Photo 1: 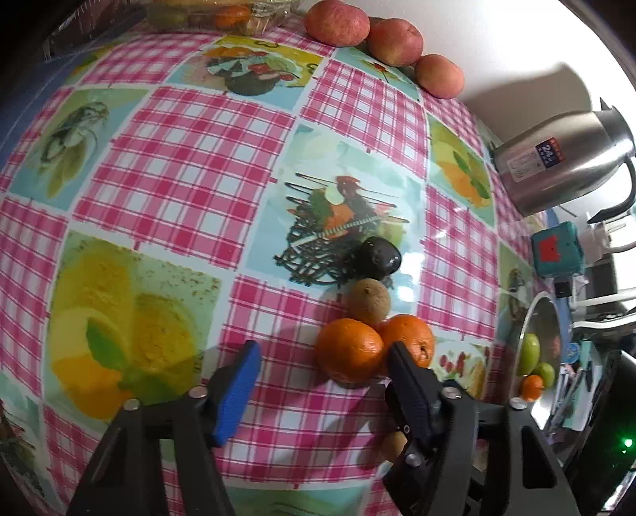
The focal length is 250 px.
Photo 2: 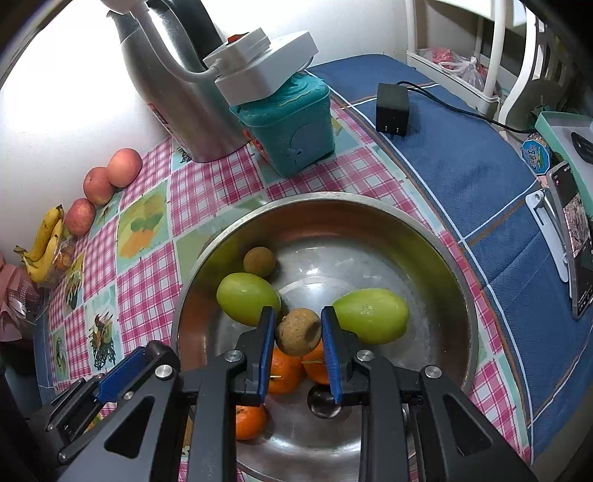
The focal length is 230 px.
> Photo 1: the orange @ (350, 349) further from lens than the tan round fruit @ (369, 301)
no
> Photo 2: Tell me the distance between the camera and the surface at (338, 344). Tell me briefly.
8.8 centimetres.
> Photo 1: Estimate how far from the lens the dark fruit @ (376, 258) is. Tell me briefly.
13.9 centimetres from the camera.
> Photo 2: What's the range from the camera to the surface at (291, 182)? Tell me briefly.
Around 22.9 centimetres.
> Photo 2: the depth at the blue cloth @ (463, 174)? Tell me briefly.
Roughly 18.4 centimetres from the viewpoint.
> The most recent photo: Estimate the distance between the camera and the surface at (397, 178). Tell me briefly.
Its depth is about 20.1 centimetres.
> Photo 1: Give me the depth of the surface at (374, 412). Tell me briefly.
About 14.4 centimetres.
